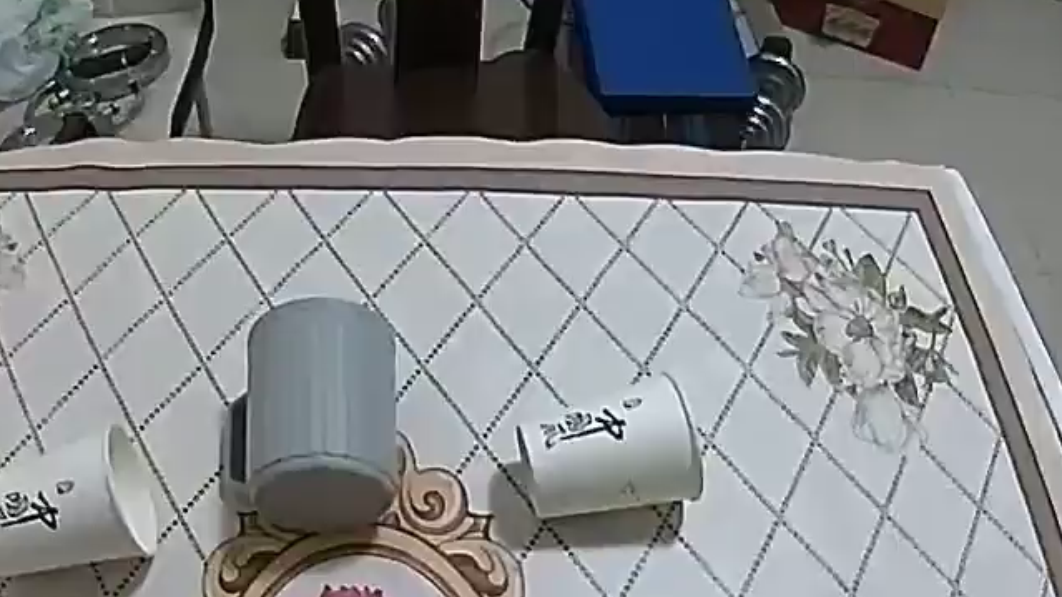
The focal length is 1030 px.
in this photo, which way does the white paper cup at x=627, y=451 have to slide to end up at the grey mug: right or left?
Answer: left
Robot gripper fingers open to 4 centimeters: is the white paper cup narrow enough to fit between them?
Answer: no
